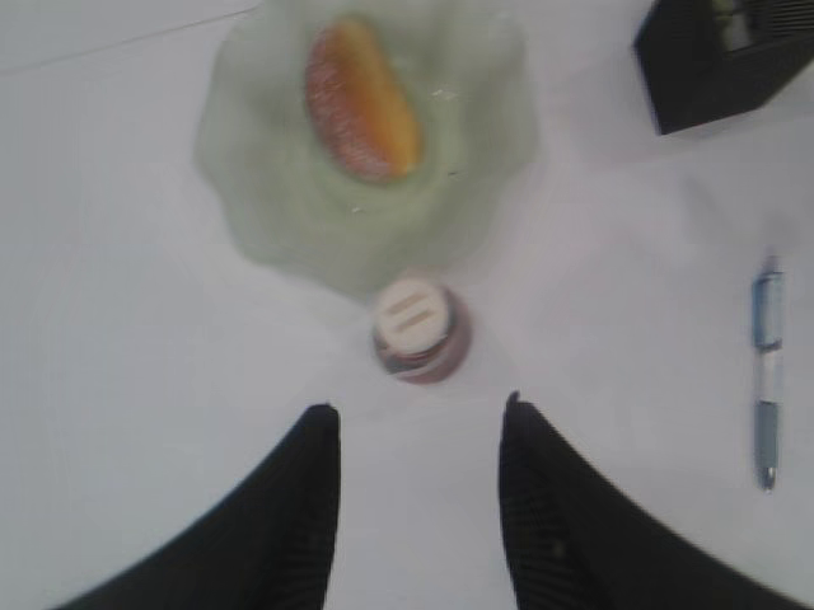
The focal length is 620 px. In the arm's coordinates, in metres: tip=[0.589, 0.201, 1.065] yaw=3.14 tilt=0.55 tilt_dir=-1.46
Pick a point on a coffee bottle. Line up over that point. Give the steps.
Coffee bottle: at (420, 332)
Going straight down, the gripper lands at: (444, 411)
Offset right in the picture ≈ -0.007 m
Offset up in the picture ≈ 0.036 m
Picture right, in the arm's axes = (cos(yaw), sin(yaw)) = (cos(3.14), sin(3.14)) = (-1.000, 0.002)
Picture up, in the arm's axes = (-sin(yaw), cos(yaw)) = (-0.002, -1.000)
Move = offset right · picture right + offset up · picture up = -0.007 · (-1.000, 0.002) + 0.036 · (-0.002, -1.000) = (0.007, -0.036) m
New position = tip + move = (0.589, 0.201) + (0.007, -0.036) = (0.596, 0.165) m
Distance to move = √(0.007² + (-0.036)²) = 0.037 m
Lined up before moving (within 0.02 m)? 0.037 ≥ 0.02, so no
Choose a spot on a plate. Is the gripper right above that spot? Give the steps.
Plate: at (255, 165)
Going straight down, the gripper lands at: (444, 411)
Offset right in the picture ≈ -0.127 m
Offset up in the picture ≈ 0.164 m
Picture right, in the arm's axes = (cos(yaw), sin(yaw)) = (cos(3.14), sin(3.14)) = (-1.000, 0.002)
Picture up, in the arm's axes = (-sin(yaw), cos(yaw)) = (-0.002, -1.000)
Move = offset right · picture right + offset up · picture up = -0.127 · (-1.000, 0.002) + 0.164 · (-0.002, -1.000) = (0.127, -0.164) m
New position = tip + move = (0.589, 0.201) + (0.127, -0.164) = (0.716, 0.037) m
Distance to move = √(0.127² + (-0.164)²) = 0.207 m
Lined up (within 0.02 m)? 0.207 ≥ 0.02, so no
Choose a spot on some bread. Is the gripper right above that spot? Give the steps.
Bread: at (359, 99)
Going straight down, the gripper lands at: (444, 411)
Offset right in the picture ≈ -0.051 m
Offset up in the picture ≈ 0.192 m
Picture right, in the arm's axes = (cos(yaw), sin(yaw)) = (cos(3.14), sin(3.14)) = (-1.000, 0.002)
Picture up, in the arm's axes = (-sin(yaw), cos(yaw)) = (-0.002, -1.000)
Move = offset right · picture right + offset up · picture up = -0.051 · (-1.000, 0.002) + 0.192 · (-0.002, -1.000) = (0.051, -0.192) m
New position = tip + move = (0.589, 0.201) + (0.051, -0.192) = (0.640, 0.009) m
Distance to move = √(0.051² + (-0.192)²) = 0.199 m
Lined up (within 0.02 m)? 0.199 ≥ 0.02, so no
